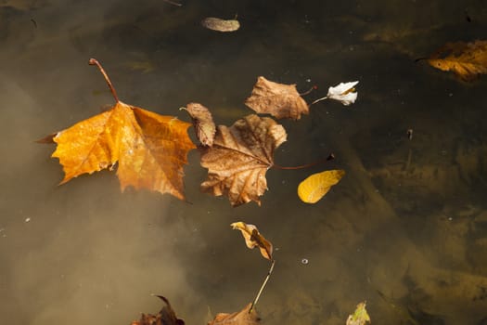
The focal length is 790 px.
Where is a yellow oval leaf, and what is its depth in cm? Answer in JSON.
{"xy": [318, 185], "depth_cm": 82.8}
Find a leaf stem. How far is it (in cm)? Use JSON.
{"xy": [307, 164], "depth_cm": 84.2}
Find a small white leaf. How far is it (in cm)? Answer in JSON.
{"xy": [343, 93], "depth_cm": 87.7}
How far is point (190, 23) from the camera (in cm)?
93.4
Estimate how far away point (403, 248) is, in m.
0.802
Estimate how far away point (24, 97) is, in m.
0.879
